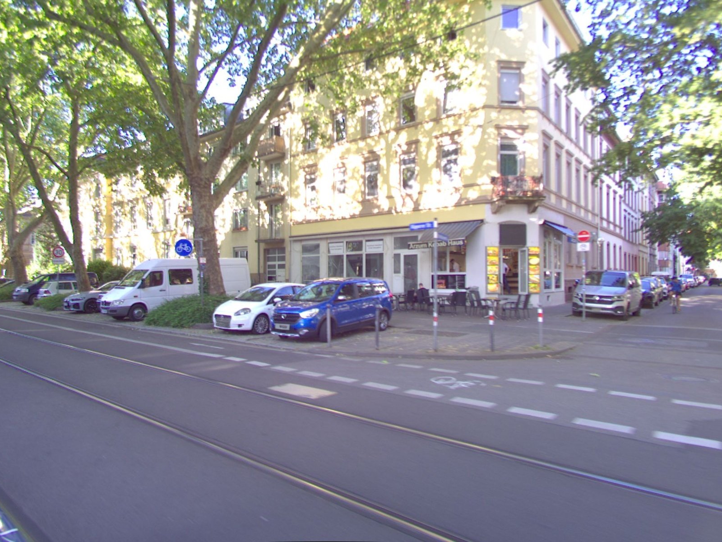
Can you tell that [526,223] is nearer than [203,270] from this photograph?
No

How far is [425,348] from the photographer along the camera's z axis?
11.2 meters

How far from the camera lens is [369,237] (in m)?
25.2

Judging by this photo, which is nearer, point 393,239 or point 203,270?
point 203,270

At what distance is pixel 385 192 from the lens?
25.0 meters

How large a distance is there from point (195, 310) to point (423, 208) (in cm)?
1303

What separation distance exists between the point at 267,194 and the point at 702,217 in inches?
1381

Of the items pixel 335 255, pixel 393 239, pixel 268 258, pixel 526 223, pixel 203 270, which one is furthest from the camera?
pixel 268 258

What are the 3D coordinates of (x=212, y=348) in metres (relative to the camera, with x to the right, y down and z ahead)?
(-3.77, 1.93, 11.20)

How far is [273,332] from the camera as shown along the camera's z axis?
1201cm

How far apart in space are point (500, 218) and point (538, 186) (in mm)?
2100

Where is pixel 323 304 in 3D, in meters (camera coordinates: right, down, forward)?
(-1.04, 0.89, 12.24)

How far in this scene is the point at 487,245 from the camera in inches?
851

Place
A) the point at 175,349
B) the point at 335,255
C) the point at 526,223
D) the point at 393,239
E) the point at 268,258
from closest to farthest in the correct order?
the point at 175,349 → the point at 526,223 → the point at 393,239 → the point at 335,255 → the point at 268,258

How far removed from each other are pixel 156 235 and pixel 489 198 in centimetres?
3056

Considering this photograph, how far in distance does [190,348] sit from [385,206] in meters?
15.9

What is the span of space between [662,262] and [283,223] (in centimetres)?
6364

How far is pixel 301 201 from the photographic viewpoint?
2892 cm

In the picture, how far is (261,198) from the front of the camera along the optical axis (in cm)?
3058

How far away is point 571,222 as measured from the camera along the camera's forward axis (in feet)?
88.8

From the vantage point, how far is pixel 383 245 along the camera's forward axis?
81.9 ft

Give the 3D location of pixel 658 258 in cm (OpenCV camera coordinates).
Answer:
(4370, -176, 6991)

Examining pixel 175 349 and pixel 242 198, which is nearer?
pixel 175 349
